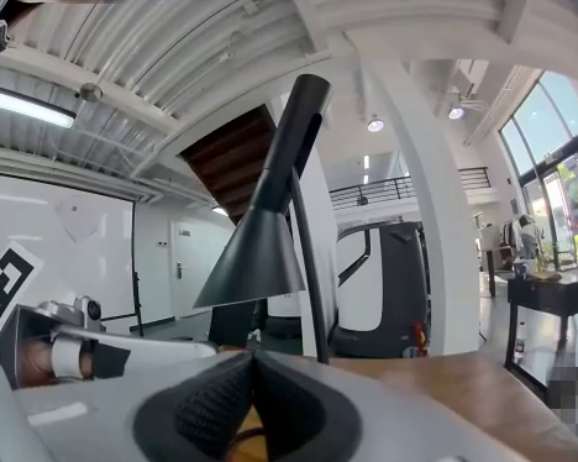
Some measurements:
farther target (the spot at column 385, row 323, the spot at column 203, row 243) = The spot at column 203, row 243
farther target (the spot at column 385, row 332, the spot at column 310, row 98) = The spot at column 385, row 332
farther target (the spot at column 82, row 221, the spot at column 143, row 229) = The spot at column 143, row 229
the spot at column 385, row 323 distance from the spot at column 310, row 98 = 148 cm
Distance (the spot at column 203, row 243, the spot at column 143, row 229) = 142 cm
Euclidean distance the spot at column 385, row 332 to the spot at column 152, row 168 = 353 cm
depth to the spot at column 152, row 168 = 241 cm
